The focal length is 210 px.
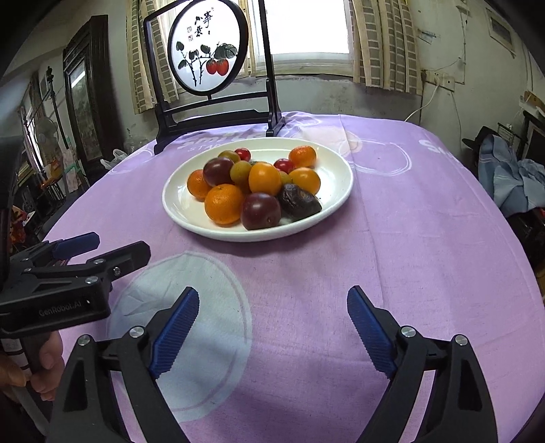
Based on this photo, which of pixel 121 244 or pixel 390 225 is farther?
pixel 121 244

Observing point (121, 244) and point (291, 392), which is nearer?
point (291, 392)

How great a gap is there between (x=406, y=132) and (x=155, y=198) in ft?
1.889

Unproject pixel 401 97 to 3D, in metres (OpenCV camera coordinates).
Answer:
(0.647, -0.681, 0.752)

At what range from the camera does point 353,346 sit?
0.421 feet

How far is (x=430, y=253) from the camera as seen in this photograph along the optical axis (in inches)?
6.75

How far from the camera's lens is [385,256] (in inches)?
7.19

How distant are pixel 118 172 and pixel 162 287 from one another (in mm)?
439

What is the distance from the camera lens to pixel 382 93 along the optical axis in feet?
2.550

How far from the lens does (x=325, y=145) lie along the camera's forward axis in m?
0.372

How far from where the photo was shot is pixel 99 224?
10.92 inches

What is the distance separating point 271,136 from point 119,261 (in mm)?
410

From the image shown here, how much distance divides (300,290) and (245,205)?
0.089 m

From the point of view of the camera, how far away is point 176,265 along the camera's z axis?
0.662 ft

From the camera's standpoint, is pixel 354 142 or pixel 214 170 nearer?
pixel 214 170

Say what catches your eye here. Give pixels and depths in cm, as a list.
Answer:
- white plate [340,201]: 20.1 cm

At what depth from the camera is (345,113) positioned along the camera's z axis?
92.7 centimetres

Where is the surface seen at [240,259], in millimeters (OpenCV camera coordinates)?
(-31, 26, 200)
